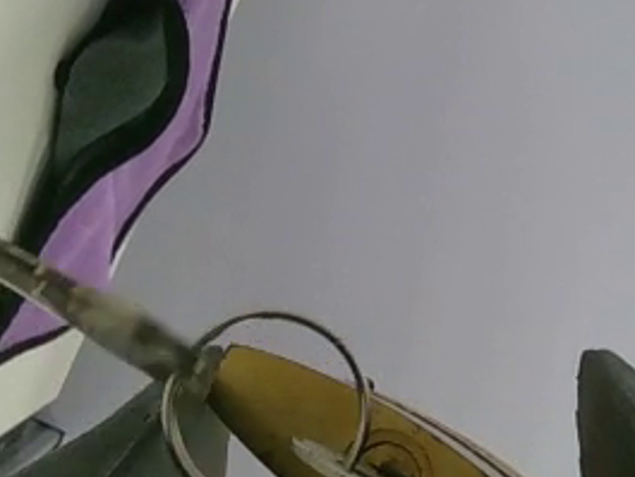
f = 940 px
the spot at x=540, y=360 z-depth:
72.1 cm
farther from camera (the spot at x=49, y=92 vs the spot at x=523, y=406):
the spot at x=523, y=406
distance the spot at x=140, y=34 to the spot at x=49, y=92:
4.3 cm
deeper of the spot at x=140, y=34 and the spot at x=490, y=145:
the spot at x=490, y=145
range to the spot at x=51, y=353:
59.3 cm
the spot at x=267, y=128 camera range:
72.2 cm
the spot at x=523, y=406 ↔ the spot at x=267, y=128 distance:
29.4 cm
